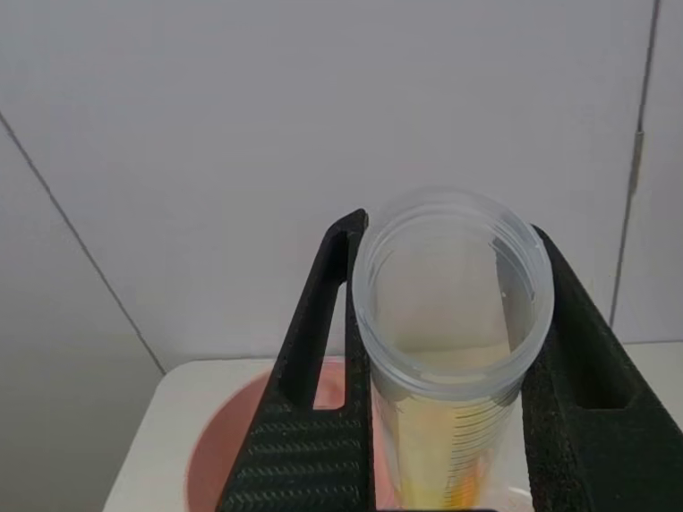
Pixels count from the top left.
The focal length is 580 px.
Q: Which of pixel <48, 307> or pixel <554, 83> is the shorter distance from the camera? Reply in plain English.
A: The closer one is pixel <554, 83>.
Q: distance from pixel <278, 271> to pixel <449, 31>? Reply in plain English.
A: approx 222 mm
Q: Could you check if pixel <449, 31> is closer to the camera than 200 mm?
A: no
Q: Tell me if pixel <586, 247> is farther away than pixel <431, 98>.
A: yes
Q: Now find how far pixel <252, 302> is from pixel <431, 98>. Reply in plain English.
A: Just about 231 mm.
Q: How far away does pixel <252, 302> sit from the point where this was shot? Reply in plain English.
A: Roughly 479 mm.
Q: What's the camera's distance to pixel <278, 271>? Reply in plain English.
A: It's roughly 451 mm from the lens.
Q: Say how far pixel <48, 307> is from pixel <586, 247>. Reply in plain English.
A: It comes to 441 mm.
